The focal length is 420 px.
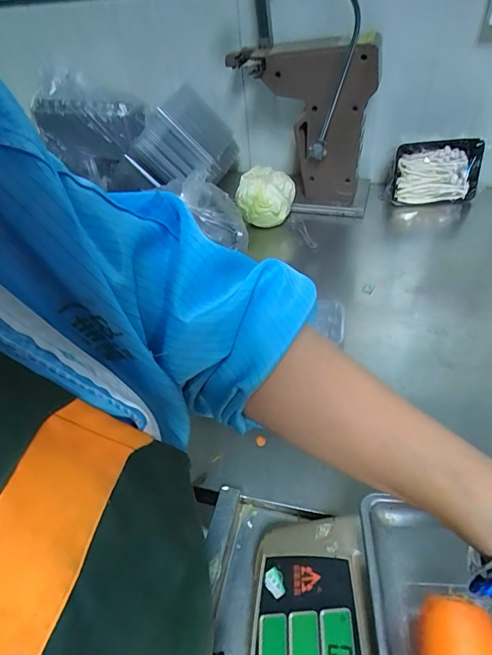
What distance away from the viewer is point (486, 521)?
0.190 meters

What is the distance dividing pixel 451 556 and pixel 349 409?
19.5cm

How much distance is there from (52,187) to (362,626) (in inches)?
14.80

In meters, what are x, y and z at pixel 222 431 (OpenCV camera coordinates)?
(-0.030, 0.137, 0.556)

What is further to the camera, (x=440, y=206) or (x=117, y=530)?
(x=440, y=206)

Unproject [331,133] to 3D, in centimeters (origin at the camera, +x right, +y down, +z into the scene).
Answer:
(16.4, -37.1, 80.6)

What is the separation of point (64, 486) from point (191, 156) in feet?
2.595

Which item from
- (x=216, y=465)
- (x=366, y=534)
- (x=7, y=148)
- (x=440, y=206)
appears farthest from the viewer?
(x=440, y=206)

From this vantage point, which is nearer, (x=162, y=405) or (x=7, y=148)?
(x=7, y=148)

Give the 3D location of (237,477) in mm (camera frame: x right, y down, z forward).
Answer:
(-10, 178, 501)

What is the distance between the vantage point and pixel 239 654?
0.392 m

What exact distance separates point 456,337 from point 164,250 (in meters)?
0.544

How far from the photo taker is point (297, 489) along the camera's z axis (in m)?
0.480

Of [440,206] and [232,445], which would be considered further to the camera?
[440,206]

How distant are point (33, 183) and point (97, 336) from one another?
0.081 metres

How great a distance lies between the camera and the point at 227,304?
0.235m

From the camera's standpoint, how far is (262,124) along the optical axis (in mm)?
907

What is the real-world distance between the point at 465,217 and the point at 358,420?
834mm

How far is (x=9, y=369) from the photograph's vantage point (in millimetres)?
174

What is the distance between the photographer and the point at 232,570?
451 mm

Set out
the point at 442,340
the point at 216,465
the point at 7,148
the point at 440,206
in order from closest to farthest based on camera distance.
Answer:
the point at 7,148, the point at 216,465, the point at 442,340, the point at 440,206

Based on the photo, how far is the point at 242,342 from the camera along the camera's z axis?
0.828ft

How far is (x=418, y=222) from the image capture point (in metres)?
0.909
